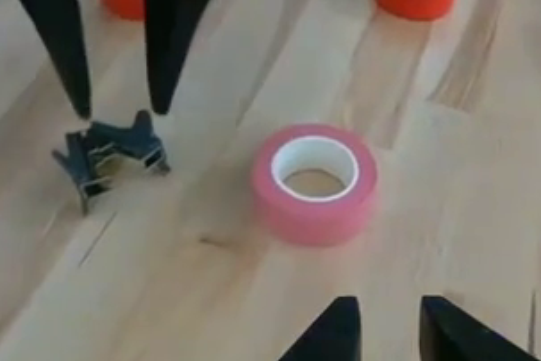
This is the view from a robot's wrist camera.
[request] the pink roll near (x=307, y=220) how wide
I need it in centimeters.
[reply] 5.8 centimetres
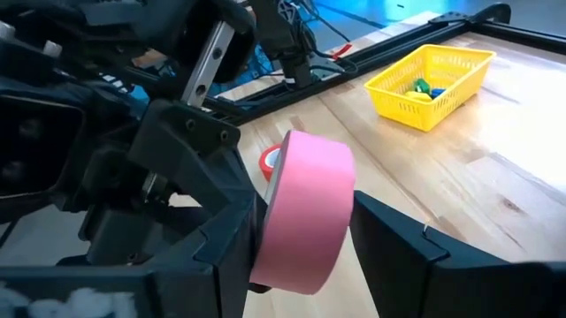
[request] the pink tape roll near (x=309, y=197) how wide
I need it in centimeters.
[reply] 2.5 centimetres
